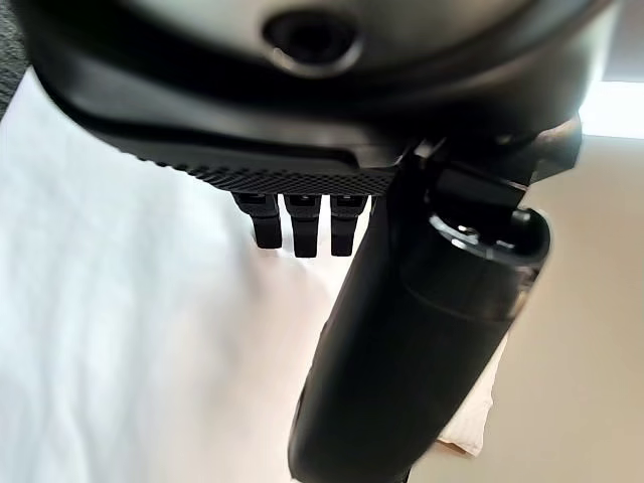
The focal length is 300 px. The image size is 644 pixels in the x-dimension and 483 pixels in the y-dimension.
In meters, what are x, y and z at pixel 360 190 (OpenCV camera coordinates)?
(0.007, -0.019, 0.092)

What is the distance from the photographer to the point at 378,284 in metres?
0.06

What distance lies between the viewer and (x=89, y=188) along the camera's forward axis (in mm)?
230

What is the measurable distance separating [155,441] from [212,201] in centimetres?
16.1

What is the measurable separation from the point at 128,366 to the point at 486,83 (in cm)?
24.7

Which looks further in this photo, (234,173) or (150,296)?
(150,296)

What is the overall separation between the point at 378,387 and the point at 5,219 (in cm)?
34.1

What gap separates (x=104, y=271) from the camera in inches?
8.56

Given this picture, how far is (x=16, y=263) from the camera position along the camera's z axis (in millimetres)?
239

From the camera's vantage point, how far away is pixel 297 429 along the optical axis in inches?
3.53

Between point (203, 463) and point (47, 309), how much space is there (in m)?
0.16

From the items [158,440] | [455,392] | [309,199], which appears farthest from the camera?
[158,440]

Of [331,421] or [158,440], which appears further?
[158,440]

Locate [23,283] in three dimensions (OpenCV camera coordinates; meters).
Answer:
(-0.243, 0.023, 0.234)

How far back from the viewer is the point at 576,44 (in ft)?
0.14

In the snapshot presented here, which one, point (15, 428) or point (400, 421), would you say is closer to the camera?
point (400, 421)

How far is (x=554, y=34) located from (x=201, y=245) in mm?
205

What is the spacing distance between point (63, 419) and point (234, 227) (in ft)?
0.59

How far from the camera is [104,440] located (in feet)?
0.66

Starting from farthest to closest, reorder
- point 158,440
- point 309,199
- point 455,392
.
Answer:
1. point 158,440
2. point 309,199
3. point 455,392

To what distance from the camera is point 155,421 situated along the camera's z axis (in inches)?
7.84

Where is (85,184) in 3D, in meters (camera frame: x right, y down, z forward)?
(-0.191, -0.052, 0.232)

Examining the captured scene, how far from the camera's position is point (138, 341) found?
0.672ft
